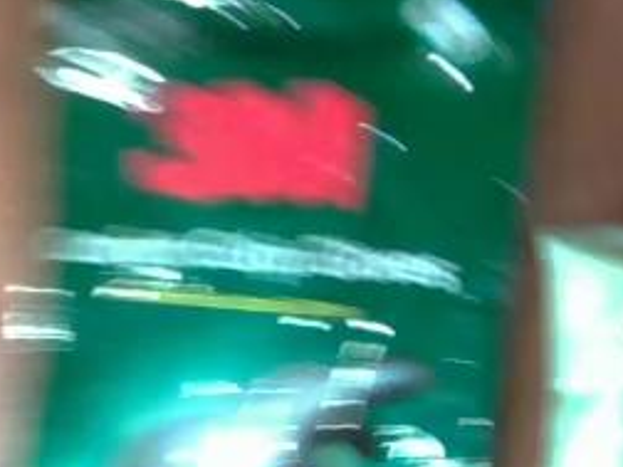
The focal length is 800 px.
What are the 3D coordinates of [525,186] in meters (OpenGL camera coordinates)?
(0.061, 0.013, -0.252)

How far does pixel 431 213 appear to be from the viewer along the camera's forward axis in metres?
0.25

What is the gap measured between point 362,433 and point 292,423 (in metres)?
0.02

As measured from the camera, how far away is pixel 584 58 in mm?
255

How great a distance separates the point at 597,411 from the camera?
0.801 ft

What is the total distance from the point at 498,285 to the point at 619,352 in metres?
0.04

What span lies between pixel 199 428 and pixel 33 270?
2.99 inches

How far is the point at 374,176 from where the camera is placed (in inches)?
10.01

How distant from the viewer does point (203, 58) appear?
0.855 feet

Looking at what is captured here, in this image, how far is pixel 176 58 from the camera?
10.29 inches

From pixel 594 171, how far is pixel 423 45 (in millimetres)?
61

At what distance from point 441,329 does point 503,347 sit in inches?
0.70

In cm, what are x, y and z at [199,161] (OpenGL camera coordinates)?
(-3.7, 2.3, -25.7)

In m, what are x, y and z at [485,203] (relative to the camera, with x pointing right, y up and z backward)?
(0.050, 0.008, -0.252)

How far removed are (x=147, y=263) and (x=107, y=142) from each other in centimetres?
4.3

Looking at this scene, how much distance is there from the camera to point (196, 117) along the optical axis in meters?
0.26

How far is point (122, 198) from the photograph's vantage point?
0.26 meters

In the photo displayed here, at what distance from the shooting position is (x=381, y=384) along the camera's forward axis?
0.814 feet
